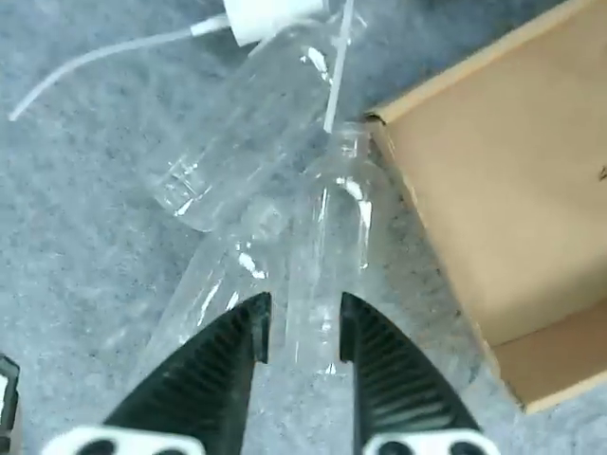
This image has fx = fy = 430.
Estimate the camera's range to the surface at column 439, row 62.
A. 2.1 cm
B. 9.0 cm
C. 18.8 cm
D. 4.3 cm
C
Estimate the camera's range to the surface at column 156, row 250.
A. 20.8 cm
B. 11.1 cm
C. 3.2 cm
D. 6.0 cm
A
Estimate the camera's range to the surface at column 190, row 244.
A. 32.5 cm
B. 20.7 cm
B
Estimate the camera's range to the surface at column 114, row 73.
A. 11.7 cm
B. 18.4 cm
B
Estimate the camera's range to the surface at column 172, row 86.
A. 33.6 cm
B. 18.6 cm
B
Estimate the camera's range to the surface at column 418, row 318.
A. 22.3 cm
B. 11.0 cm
A
